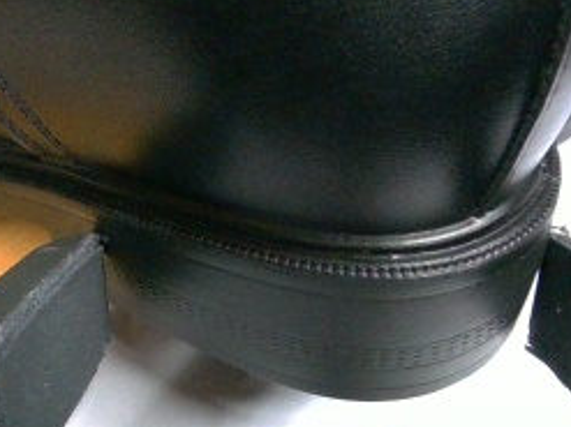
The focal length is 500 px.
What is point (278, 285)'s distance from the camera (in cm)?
7.5

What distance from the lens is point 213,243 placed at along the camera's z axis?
0.252 ft

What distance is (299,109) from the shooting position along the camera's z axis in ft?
0.205

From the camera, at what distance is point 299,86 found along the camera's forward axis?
2.38 inches

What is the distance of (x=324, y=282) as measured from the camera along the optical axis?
0.072 meters

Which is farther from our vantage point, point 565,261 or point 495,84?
point 565,261

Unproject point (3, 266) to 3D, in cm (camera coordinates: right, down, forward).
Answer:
(-8.4, 1.6, 14.6)

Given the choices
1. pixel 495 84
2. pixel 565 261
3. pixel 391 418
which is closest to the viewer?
pixel 495 84

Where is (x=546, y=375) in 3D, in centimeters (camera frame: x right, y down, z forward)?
(7.1, 4.4, 13.6)

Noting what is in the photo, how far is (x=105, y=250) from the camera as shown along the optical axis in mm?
93

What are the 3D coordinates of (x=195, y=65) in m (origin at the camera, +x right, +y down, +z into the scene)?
(-0.011, -0.019, 0.063)

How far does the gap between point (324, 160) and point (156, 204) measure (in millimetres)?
32

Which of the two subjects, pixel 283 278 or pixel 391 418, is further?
pixel 391 418

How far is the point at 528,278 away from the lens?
3.36 inches

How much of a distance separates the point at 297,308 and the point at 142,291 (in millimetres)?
32

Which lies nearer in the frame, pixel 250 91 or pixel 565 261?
pixel 250 91

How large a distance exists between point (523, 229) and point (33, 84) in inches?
3.13

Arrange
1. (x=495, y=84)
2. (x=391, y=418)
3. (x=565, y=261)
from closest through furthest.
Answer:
(x=495, y=84)
(x=565, y=261)
(x=391, y=418)

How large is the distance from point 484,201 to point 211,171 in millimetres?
40

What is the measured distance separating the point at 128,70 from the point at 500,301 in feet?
0.219

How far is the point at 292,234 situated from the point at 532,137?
35 mm

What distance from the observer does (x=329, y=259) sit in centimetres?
7.2

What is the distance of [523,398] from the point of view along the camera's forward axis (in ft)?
0.436
